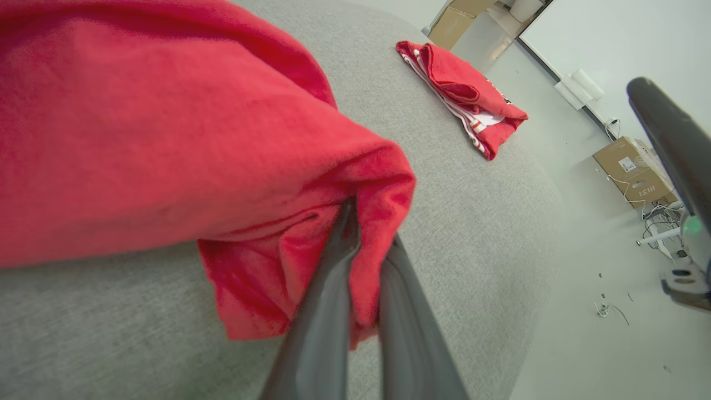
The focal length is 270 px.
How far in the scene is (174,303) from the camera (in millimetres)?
105

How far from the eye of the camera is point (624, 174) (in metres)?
2.34

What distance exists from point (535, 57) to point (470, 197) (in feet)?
12.23

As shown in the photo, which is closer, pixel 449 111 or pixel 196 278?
pixel 196 278

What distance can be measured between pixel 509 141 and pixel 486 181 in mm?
150

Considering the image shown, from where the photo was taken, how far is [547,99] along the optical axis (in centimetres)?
251.5

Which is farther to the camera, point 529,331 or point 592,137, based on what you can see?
point 592,137

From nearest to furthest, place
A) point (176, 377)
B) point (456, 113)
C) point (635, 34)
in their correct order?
point (176, 377), point (456, 113), point (635, 34)

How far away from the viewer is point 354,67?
274 millimetres

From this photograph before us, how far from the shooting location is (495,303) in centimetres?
21.5

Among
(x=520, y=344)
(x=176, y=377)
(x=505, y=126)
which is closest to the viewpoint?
(x=176, y=377)

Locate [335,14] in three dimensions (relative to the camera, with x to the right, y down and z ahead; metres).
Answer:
(-0.027, -0.218, 0.333)

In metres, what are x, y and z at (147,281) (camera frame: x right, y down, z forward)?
(-0.083, 0.037, 0.104)

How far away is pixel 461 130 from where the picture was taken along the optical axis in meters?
0.33

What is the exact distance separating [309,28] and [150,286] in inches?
10.66

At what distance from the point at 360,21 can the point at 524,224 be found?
0.33m

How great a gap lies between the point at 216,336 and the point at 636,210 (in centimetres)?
338.9

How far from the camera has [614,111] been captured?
8.666ft

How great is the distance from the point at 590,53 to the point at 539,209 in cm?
343.6

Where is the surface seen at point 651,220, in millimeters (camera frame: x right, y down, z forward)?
(2581, 276, 2242)

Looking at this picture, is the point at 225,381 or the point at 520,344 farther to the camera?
the point at 520,344

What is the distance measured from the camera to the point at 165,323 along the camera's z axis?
0.10 meters

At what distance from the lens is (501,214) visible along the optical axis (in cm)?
28.1
